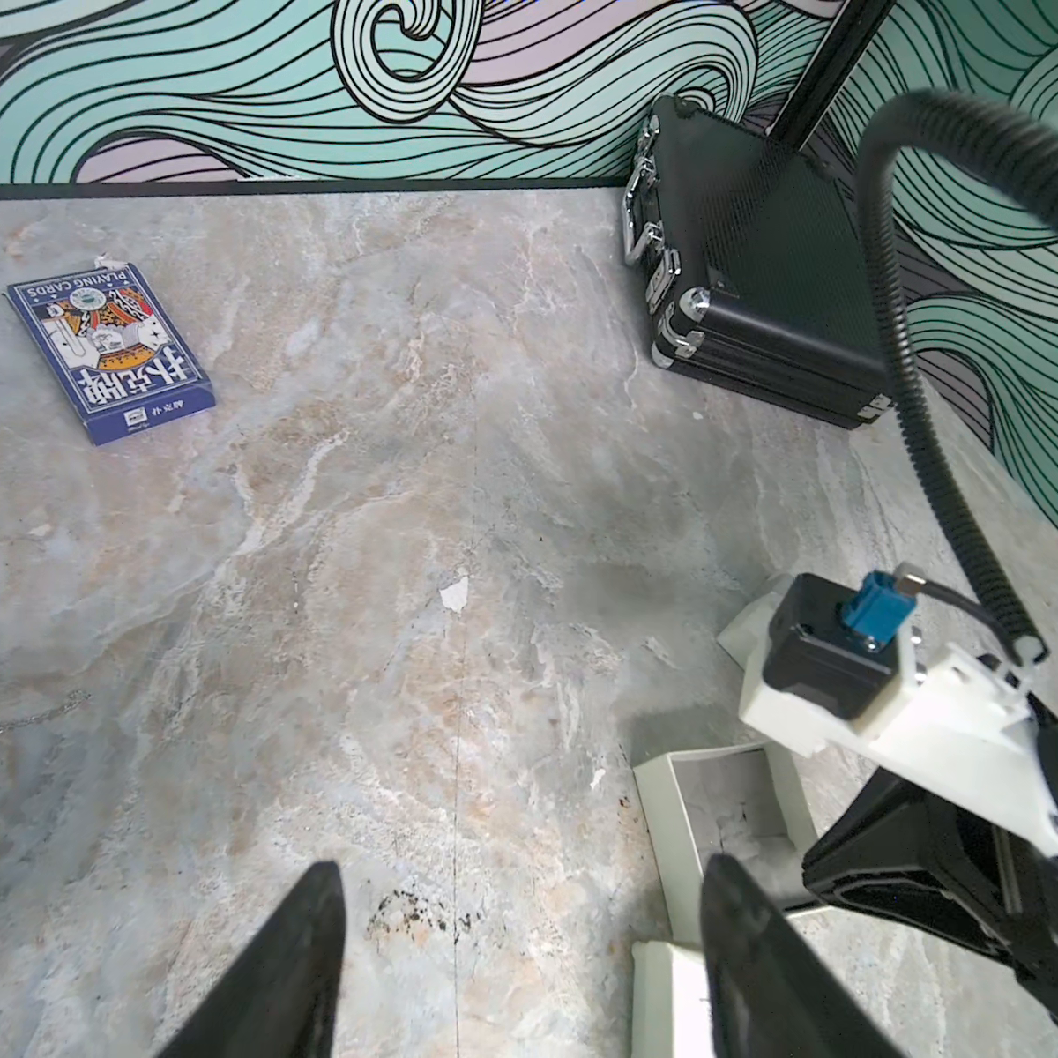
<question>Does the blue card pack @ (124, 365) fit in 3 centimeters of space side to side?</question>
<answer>no</answer>
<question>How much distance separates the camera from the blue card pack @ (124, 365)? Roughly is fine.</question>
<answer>About 0.30 meters from the camera.</answer>
